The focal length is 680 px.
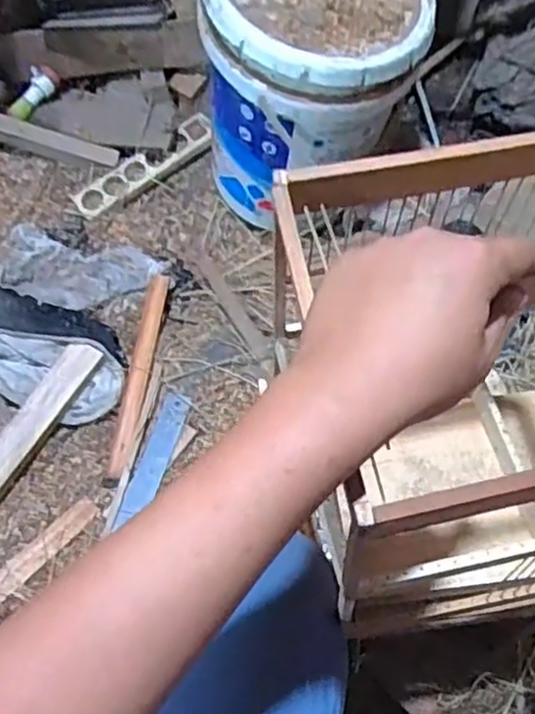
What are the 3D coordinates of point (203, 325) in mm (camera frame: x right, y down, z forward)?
(-100, -39, 1099)

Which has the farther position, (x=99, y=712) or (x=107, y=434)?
(x=107, y=434)

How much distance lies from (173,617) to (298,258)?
0.685 ft

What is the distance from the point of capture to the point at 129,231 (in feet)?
3.998

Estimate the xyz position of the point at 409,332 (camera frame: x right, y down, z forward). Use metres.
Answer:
(0.063, -0.008, 0.305)

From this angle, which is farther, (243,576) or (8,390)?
(8,390)

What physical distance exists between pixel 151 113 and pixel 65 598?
1136 mm

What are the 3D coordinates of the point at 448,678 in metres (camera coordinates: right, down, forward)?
(0.214, 0.380, 0.738)

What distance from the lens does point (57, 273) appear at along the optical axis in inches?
43.69

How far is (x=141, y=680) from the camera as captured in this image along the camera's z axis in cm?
27.1

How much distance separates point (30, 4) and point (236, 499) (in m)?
1.417

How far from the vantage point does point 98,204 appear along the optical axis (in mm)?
1241

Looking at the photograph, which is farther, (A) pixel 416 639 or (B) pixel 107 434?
(B) pixel 107 434

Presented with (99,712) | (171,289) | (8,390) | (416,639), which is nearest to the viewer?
(99,712)

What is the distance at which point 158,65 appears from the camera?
4.363ft

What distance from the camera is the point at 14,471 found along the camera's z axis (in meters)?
0.941

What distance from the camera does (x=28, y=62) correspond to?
1327 millimetres

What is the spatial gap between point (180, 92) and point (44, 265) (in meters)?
0.421

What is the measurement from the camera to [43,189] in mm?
1263

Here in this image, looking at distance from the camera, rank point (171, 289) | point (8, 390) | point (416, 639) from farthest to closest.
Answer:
point (171, 289)
point (8, 390)
point (416, 639)

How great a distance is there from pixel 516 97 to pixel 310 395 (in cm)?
115.0

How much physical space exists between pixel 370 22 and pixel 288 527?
0.850 metres

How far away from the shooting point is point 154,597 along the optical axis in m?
0.273
